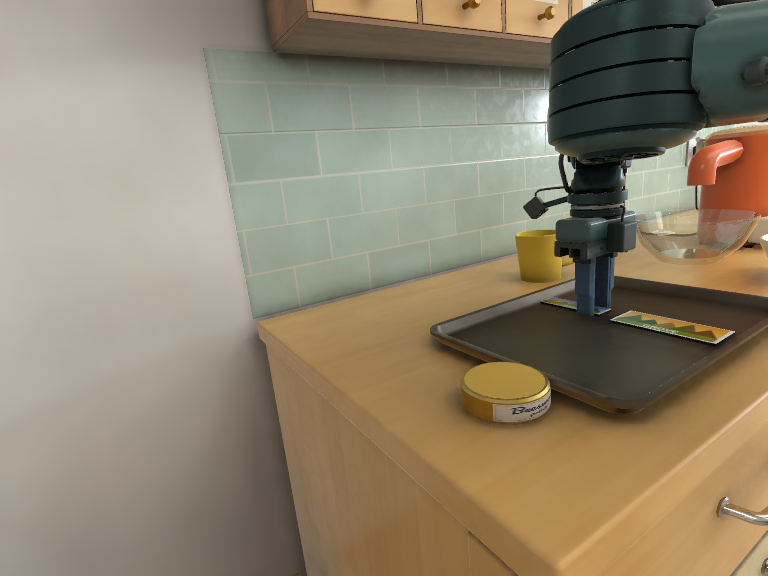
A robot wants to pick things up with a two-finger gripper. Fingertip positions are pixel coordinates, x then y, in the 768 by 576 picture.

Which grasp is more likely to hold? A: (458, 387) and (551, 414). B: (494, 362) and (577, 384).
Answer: A

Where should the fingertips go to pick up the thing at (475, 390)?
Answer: [[455, 395], [556, 399]]

